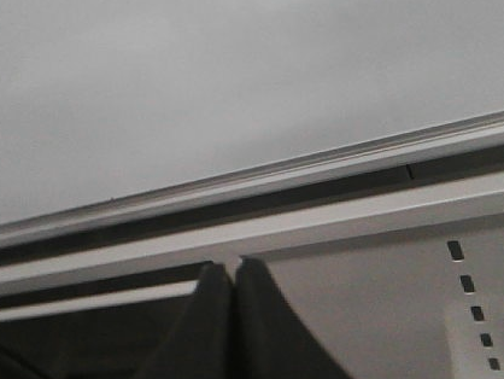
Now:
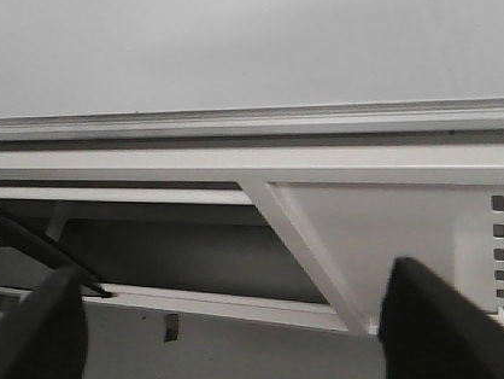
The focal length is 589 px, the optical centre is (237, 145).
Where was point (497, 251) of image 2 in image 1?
[474, 310]
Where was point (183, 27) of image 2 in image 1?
[140, 106]
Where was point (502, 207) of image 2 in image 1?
[460, 254]
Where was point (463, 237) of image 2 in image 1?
[437, 297]
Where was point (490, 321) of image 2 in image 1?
on the gripper
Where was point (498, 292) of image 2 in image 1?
[491, 362]
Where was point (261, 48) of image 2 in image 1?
[208, 117]
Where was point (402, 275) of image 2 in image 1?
on the gripper
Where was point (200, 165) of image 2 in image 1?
[175, 249]
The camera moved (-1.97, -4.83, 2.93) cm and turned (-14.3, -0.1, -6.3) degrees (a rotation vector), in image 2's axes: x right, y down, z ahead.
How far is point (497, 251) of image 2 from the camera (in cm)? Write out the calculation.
In image 1: (474, 310)
Lens distortion: small
Without the rotation = (474, 310) rotated by (14.3, 0.1, 6.3) degrees = (454, 183)
Disparity in y = 183 − 251 = -68 px
Pixels from centre = 183 − 145 = 38 px
Depth = (focal length × move down − pixels from centre × move ahead) / disparity = (589 × (-4.83) − 38 × 2.93) / (-68) = (-2844.87 − 111.34) / (-68) = -2956.21 / (-68) = 43.5 cm
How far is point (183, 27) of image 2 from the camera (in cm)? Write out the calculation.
In image 1: (140, 106)
Lens distortion: small
Without the rotation = (140, 106) rotated by (14.3, 0.1, 6.3) degrees = (150, -58)
Disparity in y = -58 − 27 = -85 px
Pixels from centre = -58 − 145 = -203 px
Depth = (focal length × move down − pixels from centre × move ahead) / disparity = (589 × (-4.83) − (-203) × 2.93) / (-85) = (-2844.87 − (-594.79)) / (-85) = -2250.08 / (-85) = 26.5 cm
